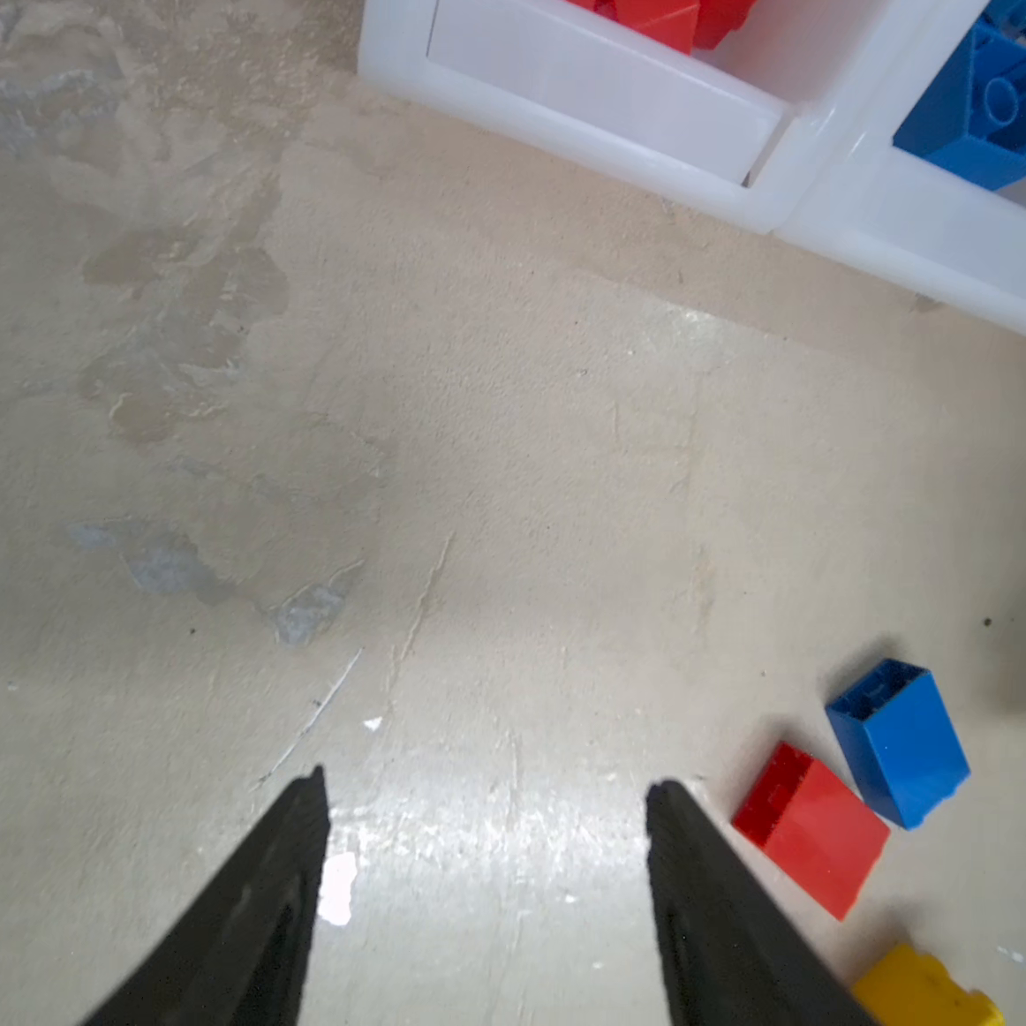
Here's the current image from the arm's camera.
<question>If this picture were rotated 90 degrees counterclockwise, which of the square yellow brick @ (910, 994) or the red lego @ (804, 818) would be further left?</question>
<answer>the red lego</answer>
<question>Sorting detections by x descending, would the red lego @ (804, 818) come before or after an object sitting exactly at the image centre?</question>
<answer>before</answer>
